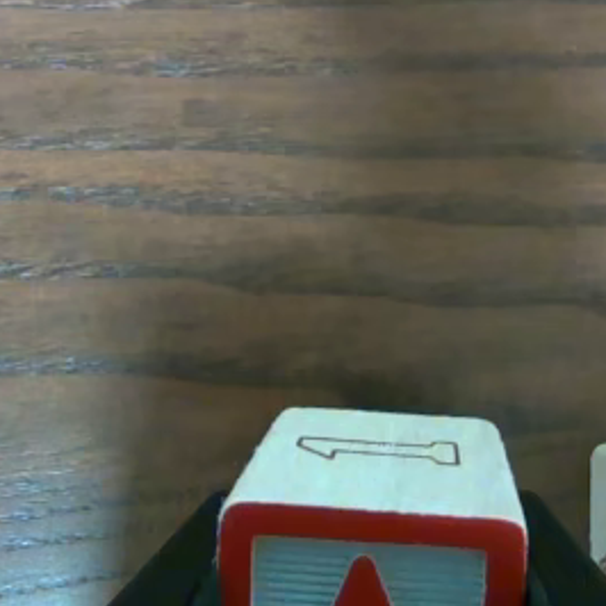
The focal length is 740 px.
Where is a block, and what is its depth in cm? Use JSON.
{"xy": [370, 543], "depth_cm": 7.1}
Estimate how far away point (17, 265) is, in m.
0.114
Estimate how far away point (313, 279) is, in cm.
11.8
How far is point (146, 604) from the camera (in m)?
0.065
